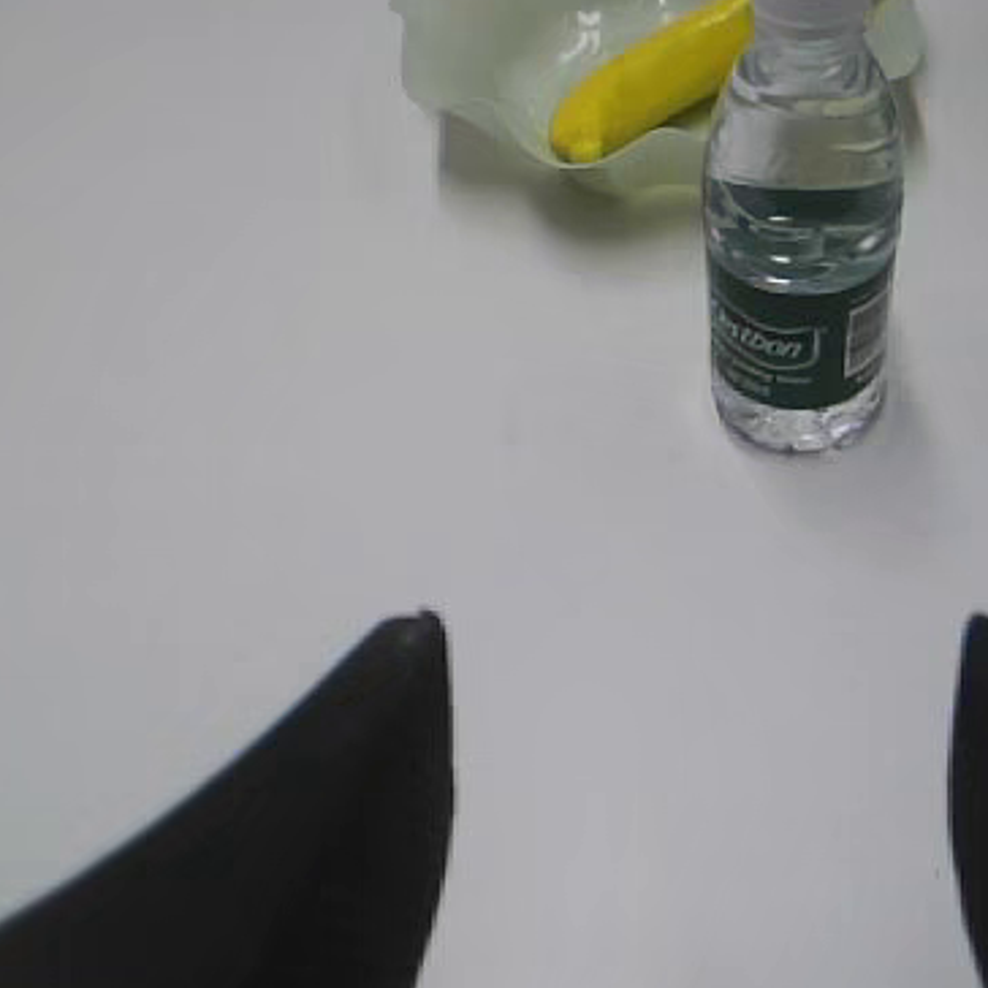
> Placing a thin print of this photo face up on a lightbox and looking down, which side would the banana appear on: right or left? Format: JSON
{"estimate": "right"}
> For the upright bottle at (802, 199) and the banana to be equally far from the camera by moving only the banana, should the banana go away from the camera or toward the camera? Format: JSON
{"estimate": "toward the camera"}
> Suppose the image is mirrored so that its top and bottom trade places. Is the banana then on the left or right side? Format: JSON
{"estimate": "right"}
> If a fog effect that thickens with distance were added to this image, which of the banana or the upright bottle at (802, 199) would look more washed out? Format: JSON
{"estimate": "the banana"}
